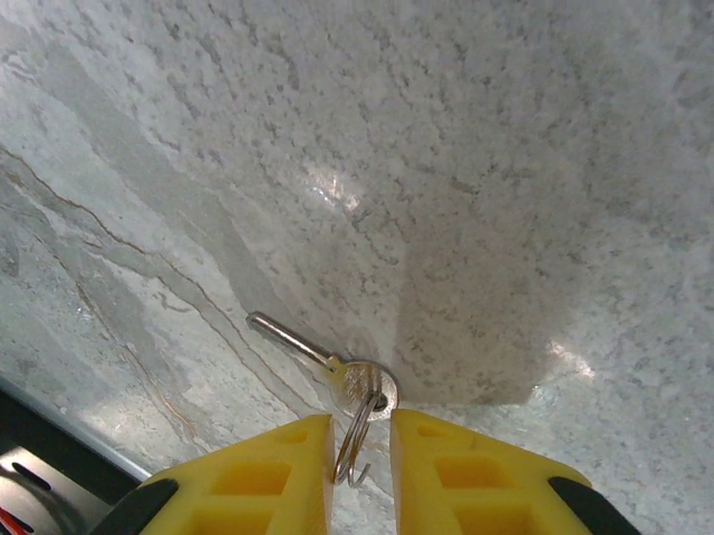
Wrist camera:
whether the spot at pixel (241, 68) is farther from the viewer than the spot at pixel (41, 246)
No

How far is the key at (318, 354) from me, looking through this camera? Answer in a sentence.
Its depth is about 10.0 cm.

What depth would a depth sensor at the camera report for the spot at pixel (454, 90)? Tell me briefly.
Looks like 6.9 cm.

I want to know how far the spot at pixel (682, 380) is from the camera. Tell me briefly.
About 8.0 cm.

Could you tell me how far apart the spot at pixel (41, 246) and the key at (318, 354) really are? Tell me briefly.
approx 7.7 cm

